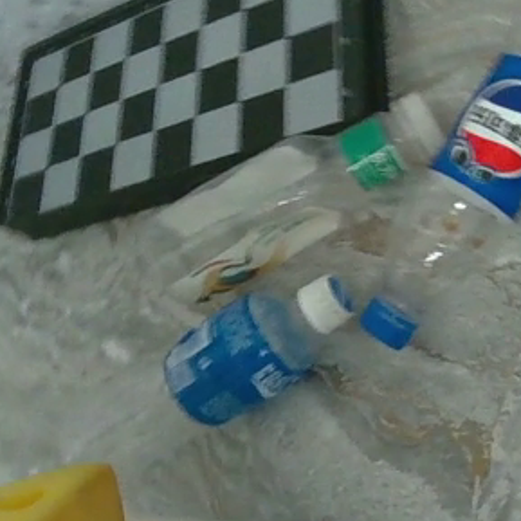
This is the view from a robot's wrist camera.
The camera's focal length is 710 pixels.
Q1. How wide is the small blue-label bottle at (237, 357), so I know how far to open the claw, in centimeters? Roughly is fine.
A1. About 6 centimeters

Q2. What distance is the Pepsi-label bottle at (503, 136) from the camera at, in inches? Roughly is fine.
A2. About 15 inches

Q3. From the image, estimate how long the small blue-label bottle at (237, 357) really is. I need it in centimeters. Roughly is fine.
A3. About 12 centimeters

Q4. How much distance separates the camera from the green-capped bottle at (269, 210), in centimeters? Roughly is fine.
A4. About 44 centimeters

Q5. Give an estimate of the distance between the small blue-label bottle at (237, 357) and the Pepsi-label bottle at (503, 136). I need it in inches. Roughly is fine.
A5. About 8 inches

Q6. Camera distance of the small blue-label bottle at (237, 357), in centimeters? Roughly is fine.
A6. About 40 centimeters

